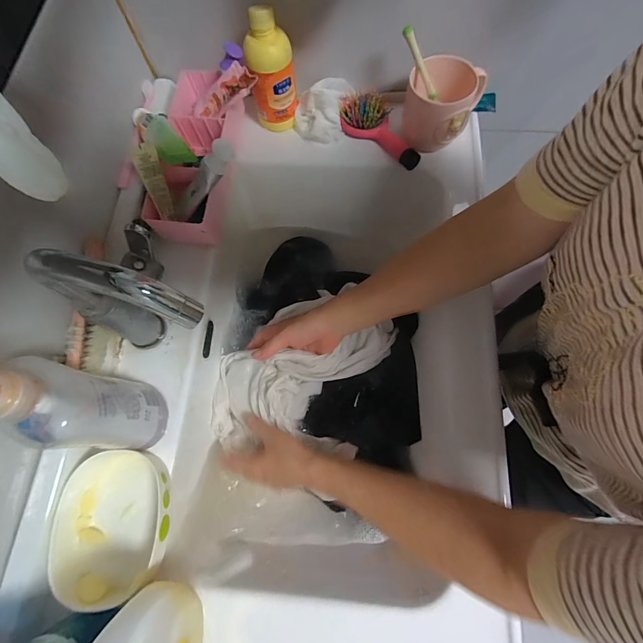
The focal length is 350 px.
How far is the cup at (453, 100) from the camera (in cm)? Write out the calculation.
Edge pixels: (436, 54), (436, 151)
True size ≈ 13.2 cm
Apparent size = 151 - 54 = 97 px
Distance = focal length · true size / apparent size = 350 · 13.2 / 97 = 47.6 cm
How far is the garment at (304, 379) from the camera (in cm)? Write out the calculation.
Edge pixels: (220, 443), (392, 322)
True size ≈ 29.7 cm
Apparent size = √((392 - 220)² + (443 - 322)²) = 210 px
Distance = focal length · true size / apparent size = 350 · 29.7 / 210 = 49.5 cm
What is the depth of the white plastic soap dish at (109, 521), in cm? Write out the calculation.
Edge pixels: (109, 450), (109, 609)
True size ≈ 16.5 cm
Apparent size = 609 - 450 = 159 px
Distance = focal length · true size / apparent size = 350 · 16.5 / 159 = 36.3 cm
